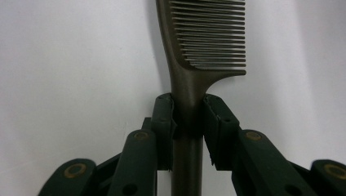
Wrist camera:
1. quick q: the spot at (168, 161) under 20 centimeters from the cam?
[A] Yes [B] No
A
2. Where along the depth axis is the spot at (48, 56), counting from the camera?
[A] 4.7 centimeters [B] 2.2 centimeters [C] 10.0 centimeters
C
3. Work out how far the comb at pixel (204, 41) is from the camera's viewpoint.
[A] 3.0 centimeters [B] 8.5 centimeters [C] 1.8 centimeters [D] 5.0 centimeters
B
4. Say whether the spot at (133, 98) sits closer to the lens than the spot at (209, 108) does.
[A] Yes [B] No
B
